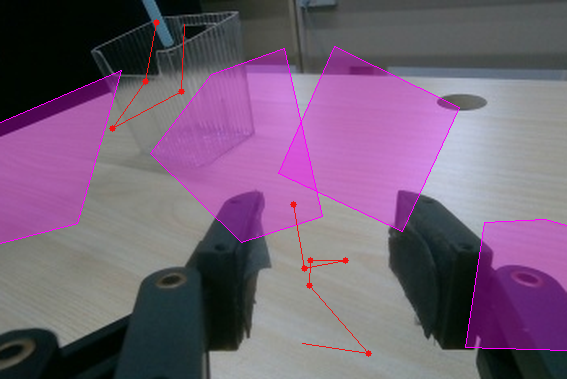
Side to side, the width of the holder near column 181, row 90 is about 12.9 cm.
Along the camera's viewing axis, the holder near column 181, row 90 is 28.0 cm out.
